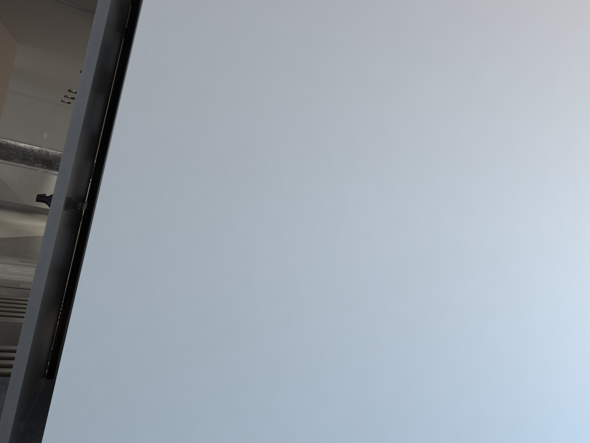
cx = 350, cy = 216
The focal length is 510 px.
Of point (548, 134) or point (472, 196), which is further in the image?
point (548, 134)

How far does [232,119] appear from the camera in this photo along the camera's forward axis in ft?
4.77

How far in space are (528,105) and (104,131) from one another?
211cm

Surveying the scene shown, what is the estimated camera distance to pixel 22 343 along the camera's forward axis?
1.79 meters

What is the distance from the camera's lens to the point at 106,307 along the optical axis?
1.35 metres

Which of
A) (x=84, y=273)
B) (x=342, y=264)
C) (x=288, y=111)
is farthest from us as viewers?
(x=342, y=264)

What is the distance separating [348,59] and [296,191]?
17.5 inches

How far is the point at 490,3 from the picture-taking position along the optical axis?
5.89 feet

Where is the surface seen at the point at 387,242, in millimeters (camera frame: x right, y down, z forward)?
(122, 87, 1682)

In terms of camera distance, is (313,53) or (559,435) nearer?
(313,53)

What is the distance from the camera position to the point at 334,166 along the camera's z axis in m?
1.59

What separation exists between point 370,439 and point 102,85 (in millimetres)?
1805

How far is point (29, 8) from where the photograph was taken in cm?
479

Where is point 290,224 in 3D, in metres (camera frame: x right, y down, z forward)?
(-0.18, 0.02, 1.54)

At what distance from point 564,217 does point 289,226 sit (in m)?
1.13

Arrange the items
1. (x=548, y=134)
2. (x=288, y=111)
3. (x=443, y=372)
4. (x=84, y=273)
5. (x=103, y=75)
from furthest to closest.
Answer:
1. (x=103, y=75)
2. (x=548, y=134)
3. (x=443, y=372)
4. (x=288, y=111)
5. (x=84, y=273)

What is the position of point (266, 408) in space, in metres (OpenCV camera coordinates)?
(-0.26, 0.59, 1.55)

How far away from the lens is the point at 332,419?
64.6 inches

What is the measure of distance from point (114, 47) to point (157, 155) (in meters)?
1.27

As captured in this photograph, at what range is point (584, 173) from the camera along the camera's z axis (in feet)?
6.67

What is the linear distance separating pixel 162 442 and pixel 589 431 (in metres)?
1.71

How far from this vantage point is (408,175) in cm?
170

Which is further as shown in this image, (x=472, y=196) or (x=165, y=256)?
(x=472, y=196)
